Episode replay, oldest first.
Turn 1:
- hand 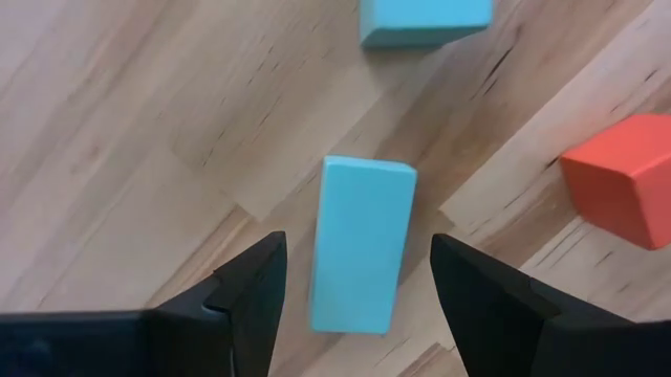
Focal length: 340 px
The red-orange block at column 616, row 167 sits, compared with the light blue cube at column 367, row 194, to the right in the photo.
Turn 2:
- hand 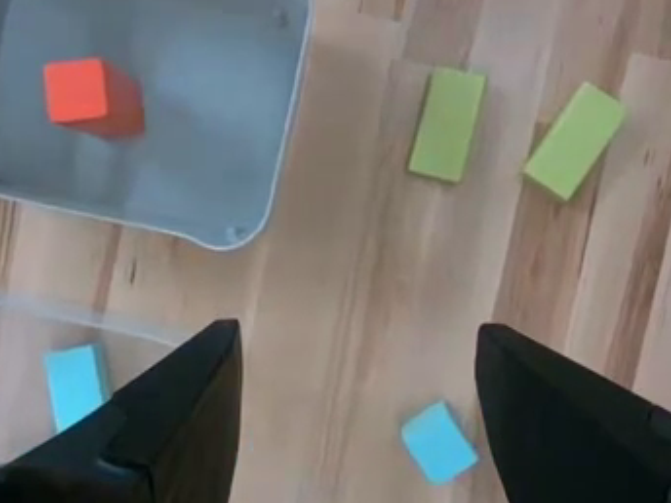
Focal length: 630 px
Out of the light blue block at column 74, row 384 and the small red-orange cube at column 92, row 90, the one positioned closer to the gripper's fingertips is the small red-orange cube.
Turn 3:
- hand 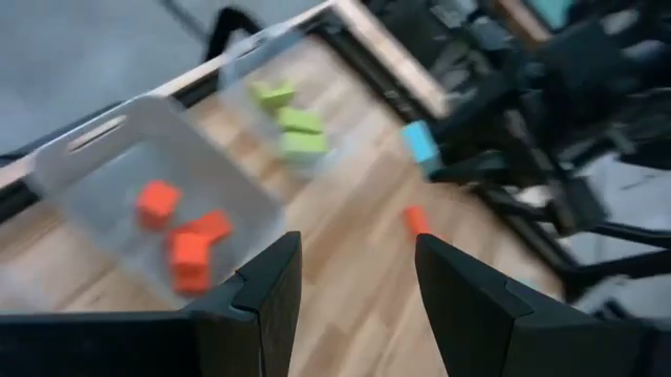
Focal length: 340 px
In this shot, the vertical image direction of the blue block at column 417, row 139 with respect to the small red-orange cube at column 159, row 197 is up.
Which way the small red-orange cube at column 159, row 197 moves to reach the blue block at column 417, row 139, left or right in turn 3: right.
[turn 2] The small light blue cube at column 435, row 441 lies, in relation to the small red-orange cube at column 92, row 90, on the right side of it in the image.
